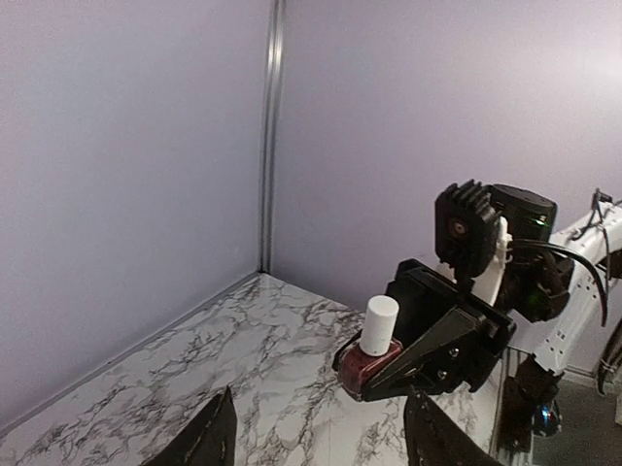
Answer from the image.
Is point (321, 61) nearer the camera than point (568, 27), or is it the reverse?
point (568, 27)
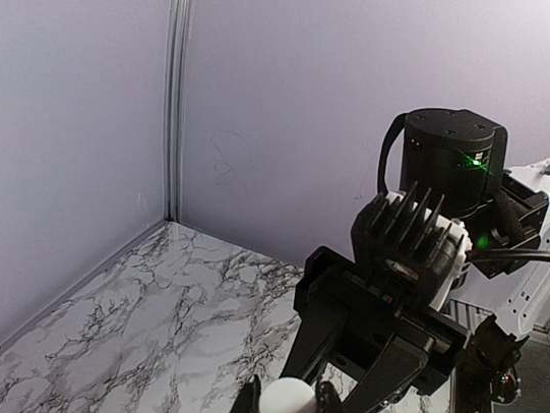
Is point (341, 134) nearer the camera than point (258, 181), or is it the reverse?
point (341, 134)
